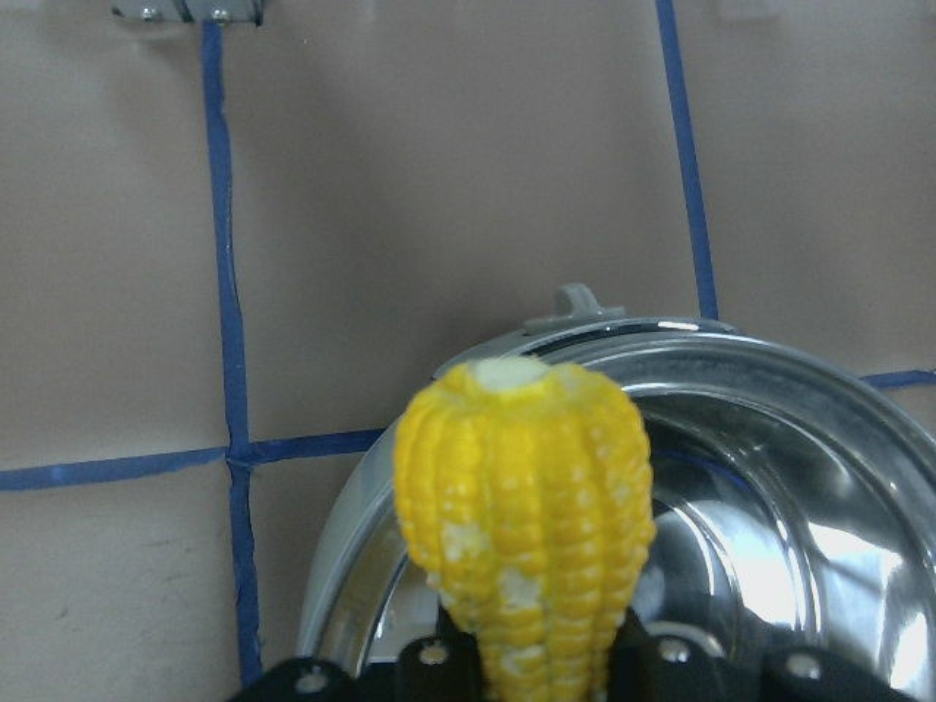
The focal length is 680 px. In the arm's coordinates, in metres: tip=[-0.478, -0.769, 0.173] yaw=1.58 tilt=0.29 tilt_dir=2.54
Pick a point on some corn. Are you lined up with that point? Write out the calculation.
Corn: pixel (521, 468)
Where the gripper would land: (524, 596)
Offset right in the image ~ -0.010 m
Offset up in the image ~ 0.032 m
Image right, in the arm's axes = (cos(yaw), sin(yaw)) = (cos(1.58), sin(1.58)) = (-0.009, 1.000)
Image up, in the arm's axes = (-sin(yaw), cos(yaw)) = (-1.000, -0.009)
Move = offset right * image right + offset up * image up = -0.010 * (-0.009, 1.000) + 0.032 * (-1.000, -0.009) = (-0.032, -0.010) m
Target = tip + move = (-0.478, -0.769) + (-0.032, -0.010) = (-0.510, -0.779) m
Distance to move = sqrt((-0.032)**2 + (-0.010)**2) = 0.034 m
Lined up (within 0.02 m)? 0.034 >= 0.02, so no
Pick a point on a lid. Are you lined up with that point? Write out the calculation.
Lid: pixel (794, 496)
Where the gripper would land: (524, 596)
Offset right in the image ~ 0.135 m
Offset up in the image ~ 0.011 m
Image right, in the arm's axes = (cos(yaw), sin(yaw)) = (cos(1.58), sin(1.58)) = (-0.009, 1.000)
Image up, in the arm's axes = (-sin(yaw), cos(yaw)) = (-1.000, -0.009)
Move = offset right * image right + offset up * image up = 0.135 * (-0.009, 1.000) + 0.011 * (-1.000, -0.009) = (-0.012, 0.135) m
Target = tip + move = (-0.478, -0.769) + (-0.012, 0.135) = (-0.490, -0.634) m
Distance to move = sqrt((-0.012)**2 + 0.135**2) = 0.136 m
Lined up (within 0.02 m)? 0.136 >= 0.02, so no
